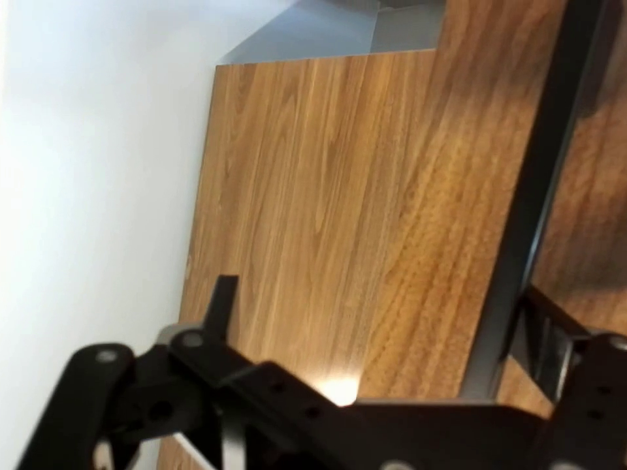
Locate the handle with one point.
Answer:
(527, 202)

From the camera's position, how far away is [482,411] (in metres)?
0.096

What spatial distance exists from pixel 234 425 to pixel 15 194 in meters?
0.755

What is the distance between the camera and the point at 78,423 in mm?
84

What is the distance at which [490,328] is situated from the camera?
15.7 cm

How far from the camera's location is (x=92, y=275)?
2.580 feet

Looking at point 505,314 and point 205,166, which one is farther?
point 205,166

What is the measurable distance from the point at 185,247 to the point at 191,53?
0.332 m

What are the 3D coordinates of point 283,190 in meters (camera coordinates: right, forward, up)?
(-0.039, 0.618, 0.058)

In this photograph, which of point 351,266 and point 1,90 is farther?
point 1,90

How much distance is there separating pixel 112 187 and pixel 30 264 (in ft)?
0.587

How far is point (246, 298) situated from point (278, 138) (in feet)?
0.758

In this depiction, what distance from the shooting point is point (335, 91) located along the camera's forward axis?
0.543m

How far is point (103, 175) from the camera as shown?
752 mm

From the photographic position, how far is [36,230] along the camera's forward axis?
727 millimetres

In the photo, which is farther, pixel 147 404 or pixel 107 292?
pixel 107 292

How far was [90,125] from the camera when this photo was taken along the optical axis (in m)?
0.721

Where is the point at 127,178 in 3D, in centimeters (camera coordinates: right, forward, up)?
(-30.8, 76.9, 9.3)
